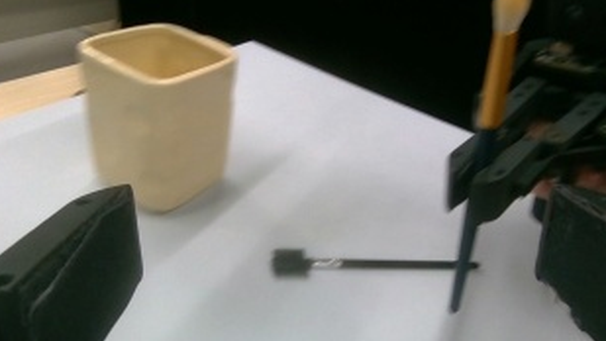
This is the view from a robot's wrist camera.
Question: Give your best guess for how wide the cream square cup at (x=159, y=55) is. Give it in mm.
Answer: 98 millimeters.

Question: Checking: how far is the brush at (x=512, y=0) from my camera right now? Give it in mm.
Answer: 134 millimeters.

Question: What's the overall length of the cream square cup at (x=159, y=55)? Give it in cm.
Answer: 13.8 centimeters.

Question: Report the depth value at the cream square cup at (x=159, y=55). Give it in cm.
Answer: 33.1 centimeters.

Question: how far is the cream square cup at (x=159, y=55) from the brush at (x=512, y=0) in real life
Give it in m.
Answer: 0.265 meters.

